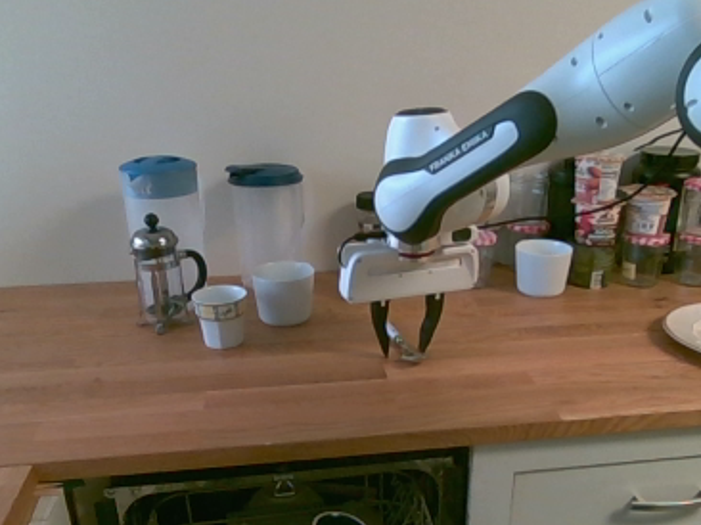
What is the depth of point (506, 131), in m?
0.76
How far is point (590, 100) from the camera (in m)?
0.72
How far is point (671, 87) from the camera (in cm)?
67.4
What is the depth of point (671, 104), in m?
0.69
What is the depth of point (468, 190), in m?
0.81
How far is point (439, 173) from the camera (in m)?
0.82
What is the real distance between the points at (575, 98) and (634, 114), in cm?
5.7
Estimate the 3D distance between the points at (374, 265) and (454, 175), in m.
0.25
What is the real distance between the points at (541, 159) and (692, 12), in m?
0.19
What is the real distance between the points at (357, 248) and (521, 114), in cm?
34.0
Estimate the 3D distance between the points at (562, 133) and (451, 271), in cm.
35.8
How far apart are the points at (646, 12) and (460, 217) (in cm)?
29.8
